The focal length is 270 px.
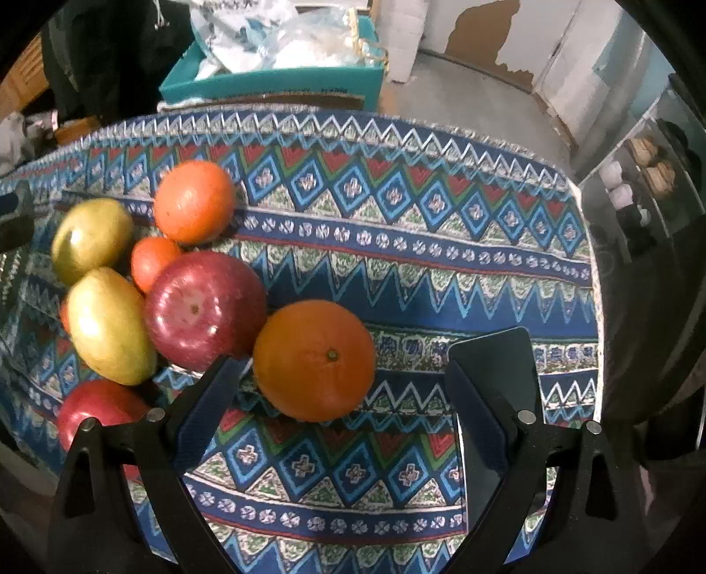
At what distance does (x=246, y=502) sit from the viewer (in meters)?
0.125

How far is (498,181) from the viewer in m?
0.207

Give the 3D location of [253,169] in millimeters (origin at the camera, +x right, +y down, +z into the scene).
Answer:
(-74, -98, 207)

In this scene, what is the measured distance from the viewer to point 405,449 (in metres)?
0.153

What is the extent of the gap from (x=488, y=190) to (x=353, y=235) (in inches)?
5.16

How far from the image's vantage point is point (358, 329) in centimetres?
13.5

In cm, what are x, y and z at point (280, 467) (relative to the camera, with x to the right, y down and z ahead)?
(-3.9, 11.5, 14.2)

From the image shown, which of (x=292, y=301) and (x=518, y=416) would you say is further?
(x=292, y=301)

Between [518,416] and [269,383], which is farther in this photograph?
[269,383]

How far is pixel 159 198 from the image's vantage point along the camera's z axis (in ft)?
0.490

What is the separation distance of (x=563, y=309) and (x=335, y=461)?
210 millimetres

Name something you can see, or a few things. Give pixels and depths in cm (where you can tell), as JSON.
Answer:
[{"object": "yellow pear-shaped fruit", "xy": [110, 327], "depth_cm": 10.8}, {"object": "large orange", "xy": [314, 360], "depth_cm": 11.7}, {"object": "round yellow-green fruit", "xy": [90, 239]}, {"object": "dark red apple", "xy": [204, 309], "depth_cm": 12.1}, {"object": "small tangerine", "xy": [154, 261], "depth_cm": 14.4}, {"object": "bright red apple", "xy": [99, 409]}]

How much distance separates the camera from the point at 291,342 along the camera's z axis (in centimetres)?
12.1

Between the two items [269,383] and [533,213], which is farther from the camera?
[533,213]

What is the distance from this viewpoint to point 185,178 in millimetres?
148

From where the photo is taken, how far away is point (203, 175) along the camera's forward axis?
0.151 metres

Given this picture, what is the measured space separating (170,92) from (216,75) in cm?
10.0

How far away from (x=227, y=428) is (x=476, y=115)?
117.4 centimetres
